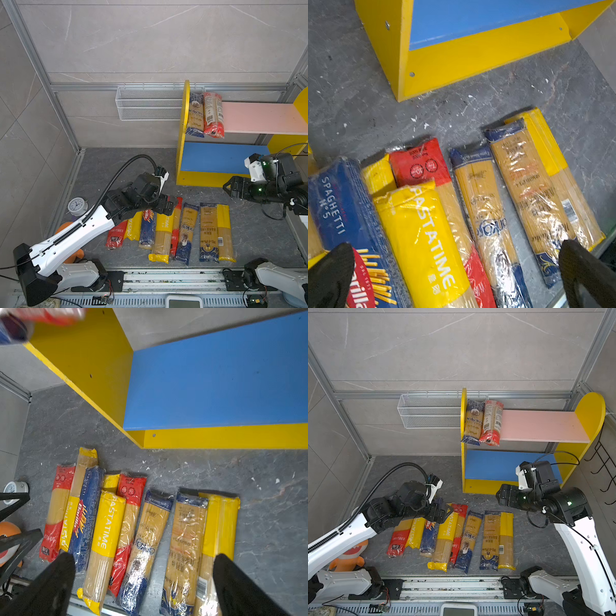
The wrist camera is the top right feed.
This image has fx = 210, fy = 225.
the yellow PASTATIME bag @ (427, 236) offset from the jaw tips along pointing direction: 13.5 cm
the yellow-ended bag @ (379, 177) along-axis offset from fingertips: 19.5 cm
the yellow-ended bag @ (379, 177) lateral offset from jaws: 11.3 cm to the left
